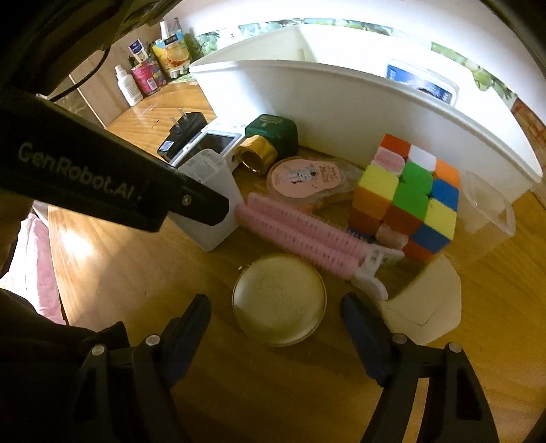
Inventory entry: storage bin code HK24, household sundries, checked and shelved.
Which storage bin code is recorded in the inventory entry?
The recorded storage bin code is HK24.
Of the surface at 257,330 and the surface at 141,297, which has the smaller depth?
surface at 257,330
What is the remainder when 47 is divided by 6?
The remainder when 47 is divided by 6 is 5.
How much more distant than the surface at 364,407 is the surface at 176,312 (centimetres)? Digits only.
4.3
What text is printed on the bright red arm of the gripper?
The arm is black; it reads "GenRobot.AI".
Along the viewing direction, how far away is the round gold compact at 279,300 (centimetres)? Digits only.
11.4
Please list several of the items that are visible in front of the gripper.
Multicoloured cube, round gold object, pink clip-like item, white basin
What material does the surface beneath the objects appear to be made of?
The surface appears to be made of wood.
